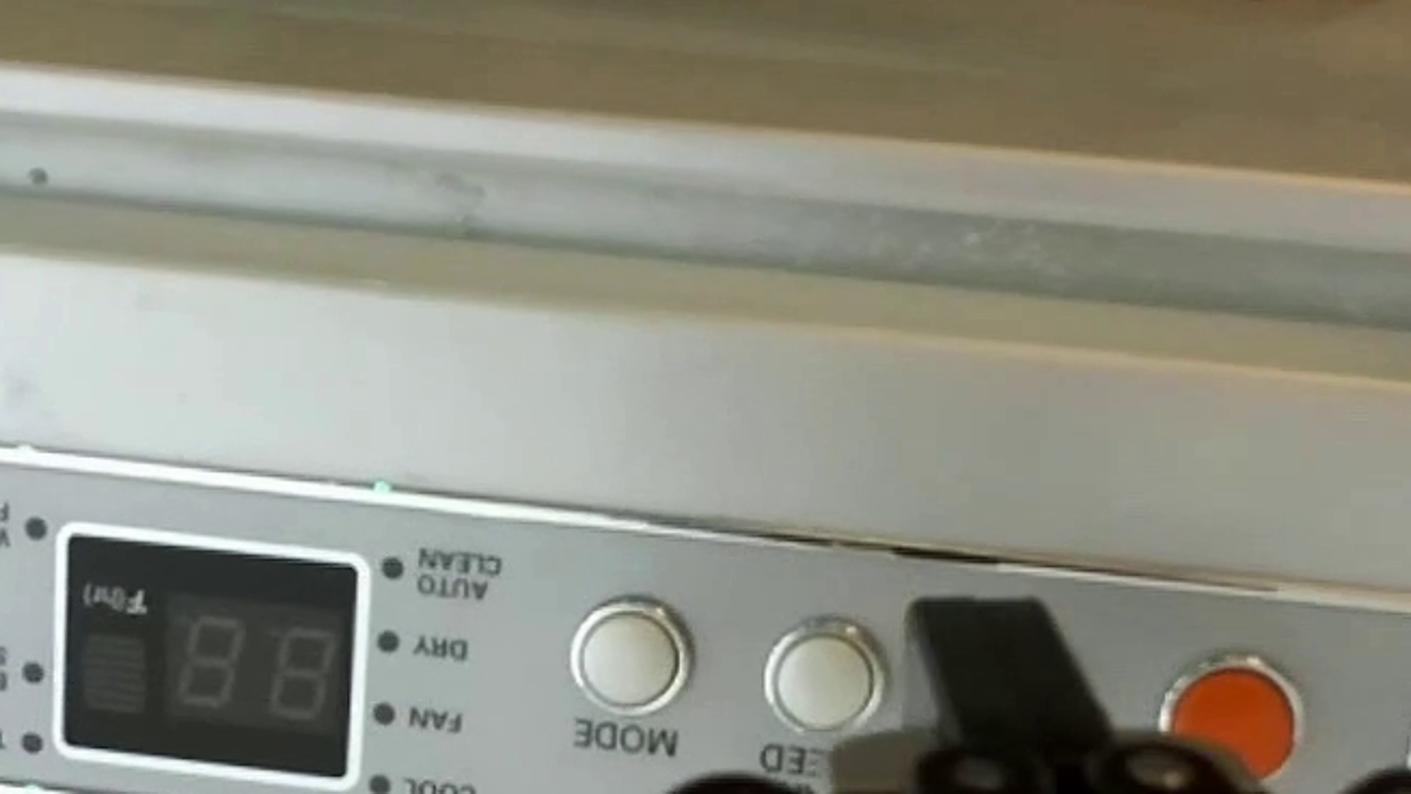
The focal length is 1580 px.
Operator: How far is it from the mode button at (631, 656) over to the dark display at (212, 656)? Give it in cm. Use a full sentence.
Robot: The mode button at (631, 656) and the dark display at (212, 656) are 5.7 cm apart.
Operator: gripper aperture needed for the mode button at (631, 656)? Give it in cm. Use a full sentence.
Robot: In reality, the mode button at (631, 656) is 1.6 cm wide.
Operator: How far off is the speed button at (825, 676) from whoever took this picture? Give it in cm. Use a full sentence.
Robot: From the lens, the speed button at (825, 676) is about 20.6 cm away.
